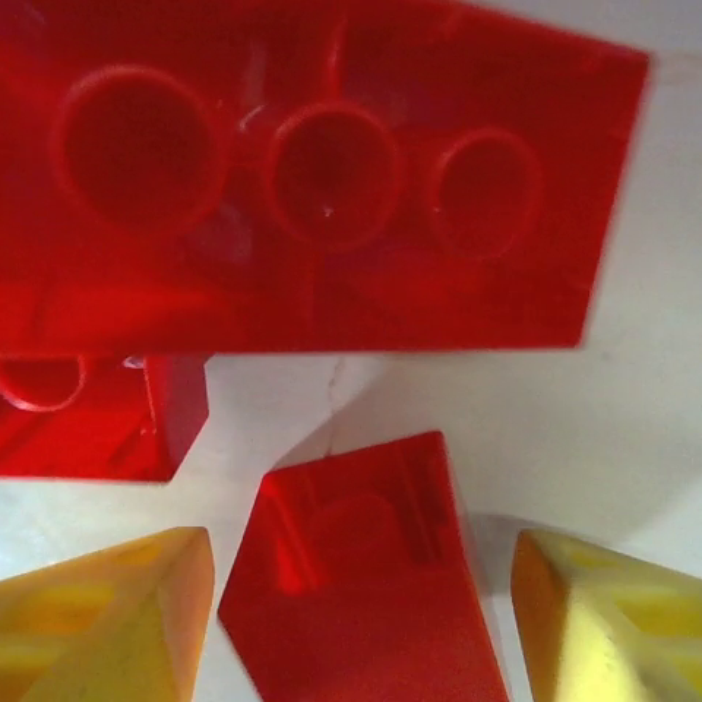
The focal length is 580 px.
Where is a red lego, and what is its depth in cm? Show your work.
Position in the image: (351, 603)
Edges: (224, 625), (467, 566)
Span in pixels = √((467 - 224)² + (625 - 566)²) = 250 px
Real span ≈ 3.1 cm
Depth = focal length · real span / span in pixels = 580 · 3.1 / 250 = 7.2 cm
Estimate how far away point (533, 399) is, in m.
0.09
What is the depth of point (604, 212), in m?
0.06
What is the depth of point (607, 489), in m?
0.10
